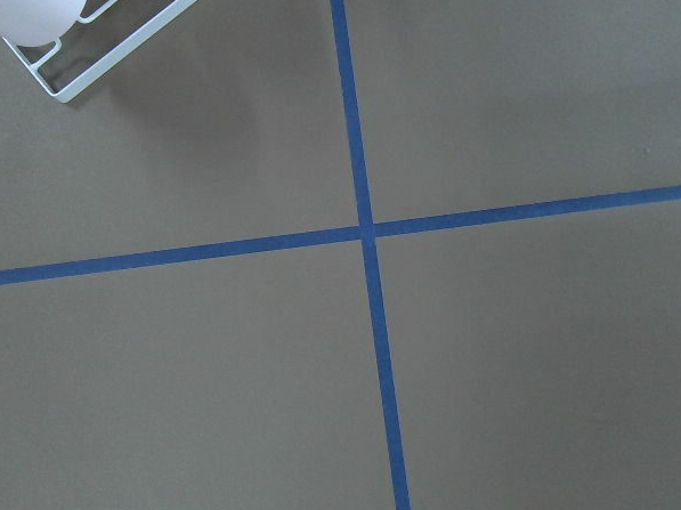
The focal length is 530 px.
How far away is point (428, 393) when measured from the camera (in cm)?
37.1

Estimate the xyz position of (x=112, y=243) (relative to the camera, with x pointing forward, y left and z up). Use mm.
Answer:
(377, 162, 8)

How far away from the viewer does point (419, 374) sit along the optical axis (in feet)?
1.218

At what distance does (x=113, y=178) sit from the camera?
0.380 m

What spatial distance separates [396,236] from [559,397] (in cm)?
15.9

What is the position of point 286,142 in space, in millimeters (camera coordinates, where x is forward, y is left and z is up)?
(380, 38, 81)

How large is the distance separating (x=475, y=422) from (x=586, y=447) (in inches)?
3.12

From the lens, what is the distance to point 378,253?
37.6 centimetres

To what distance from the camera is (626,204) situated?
0.376 metres

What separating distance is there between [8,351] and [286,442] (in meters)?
0.207

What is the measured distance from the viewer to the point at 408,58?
38.2cm

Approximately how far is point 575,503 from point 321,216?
0.267 meters

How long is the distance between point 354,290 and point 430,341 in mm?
64

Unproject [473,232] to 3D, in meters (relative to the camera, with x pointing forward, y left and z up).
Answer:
(0.376, -0.094, 0.016)

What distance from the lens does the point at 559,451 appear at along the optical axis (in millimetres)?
368

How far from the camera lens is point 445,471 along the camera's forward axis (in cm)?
36.8

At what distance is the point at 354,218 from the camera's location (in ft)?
1.237

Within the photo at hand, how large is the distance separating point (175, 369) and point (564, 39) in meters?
0.364
